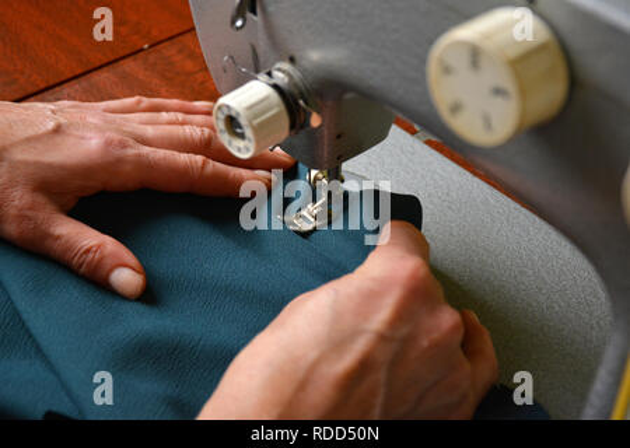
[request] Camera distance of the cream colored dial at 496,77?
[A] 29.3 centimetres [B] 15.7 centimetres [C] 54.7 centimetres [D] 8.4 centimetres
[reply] A
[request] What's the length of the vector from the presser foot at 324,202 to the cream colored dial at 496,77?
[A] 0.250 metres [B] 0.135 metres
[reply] B
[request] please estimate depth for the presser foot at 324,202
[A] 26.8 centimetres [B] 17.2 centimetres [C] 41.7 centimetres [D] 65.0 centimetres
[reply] C
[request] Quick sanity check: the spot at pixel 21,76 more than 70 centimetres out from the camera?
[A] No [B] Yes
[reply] A
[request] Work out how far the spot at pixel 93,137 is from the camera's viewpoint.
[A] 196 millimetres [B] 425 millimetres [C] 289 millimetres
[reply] B
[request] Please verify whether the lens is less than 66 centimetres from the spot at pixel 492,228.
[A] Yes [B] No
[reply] A
